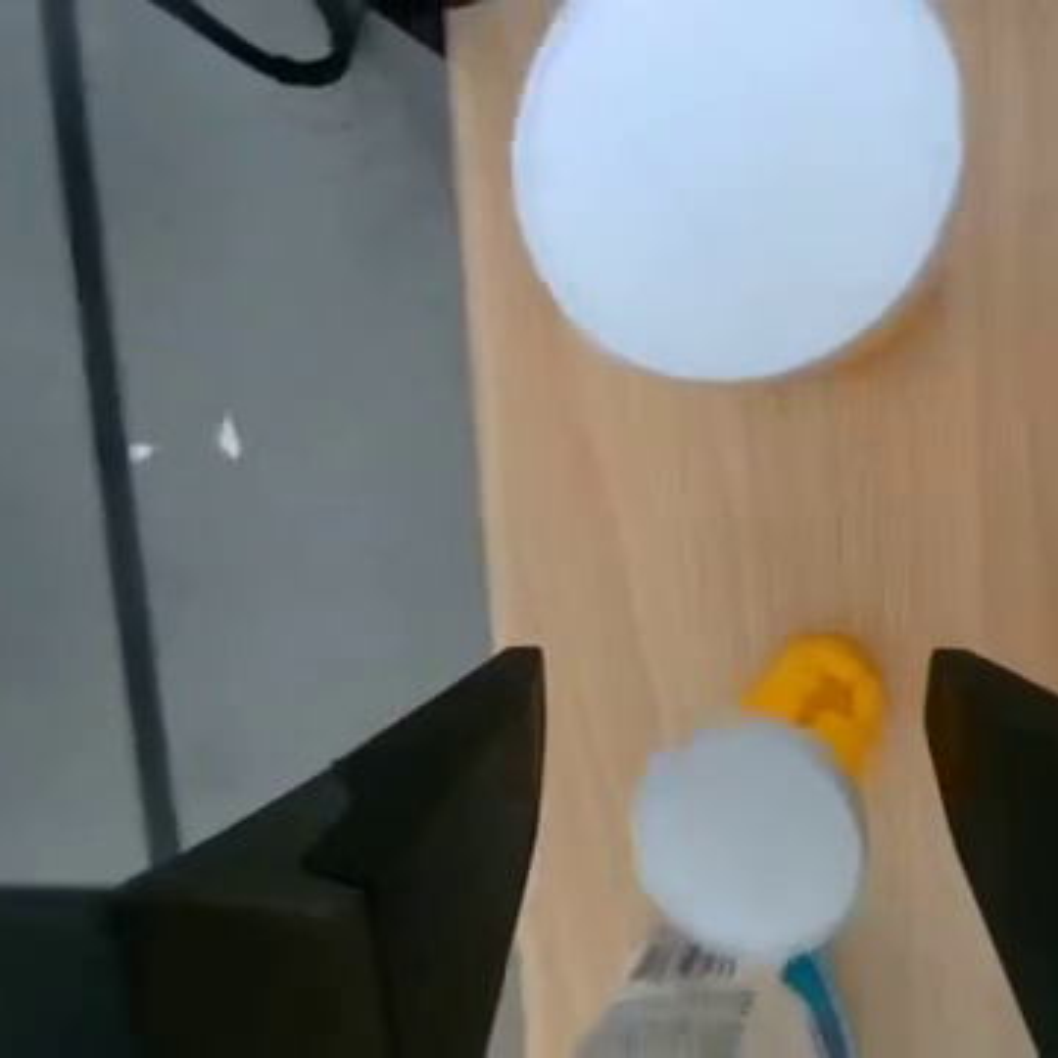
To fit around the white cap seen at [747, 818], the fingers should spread 0.024 m.
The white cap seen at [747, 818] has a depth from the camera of 0.099 m.
